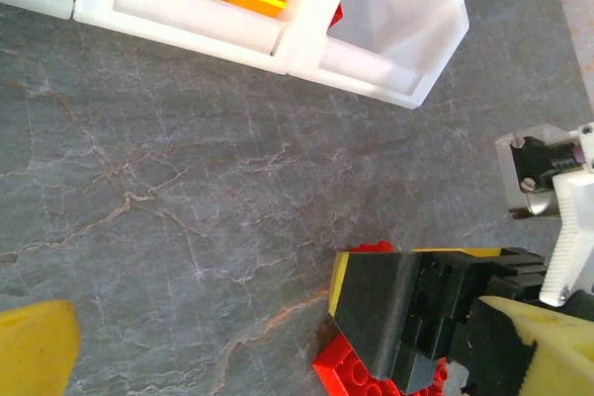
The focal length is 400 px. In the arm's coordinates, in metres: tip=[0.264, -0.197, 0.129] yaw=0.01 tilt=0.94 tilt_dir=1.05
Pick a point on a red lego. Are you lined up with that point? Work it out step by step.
Red lego: pixel (356, 393)
Spot straight below the gripper: (132, 312)
Error right in the picture ≈ 0.123 m
Error up in the picture ≈ -0.044 m
Picture right, in the arm's axes = (cos(yaw), sin(yaw)) = (cos(0.01), sin(0.01)) = (1.000, 0.010)
Picture up, in the arm's axes = (-sin(yaw), cos(yaw)) = (-0.010, 1.000)
Move = error right × picture right + error up × picture up = 0.123 × (1.000, 0.010) + (-0.044) × (-0.010, 1.000) = (0.123, -0.043) m
Target = tip + move = (0.264, -0.197) + (0.123, -0.043) = (0.387, -0.240) m
Length of the move = √(0.123² + (-0.043)²) = 0.130 m
Lined up (within 0.02 m)? 0.130 ≥ 0.02, so no
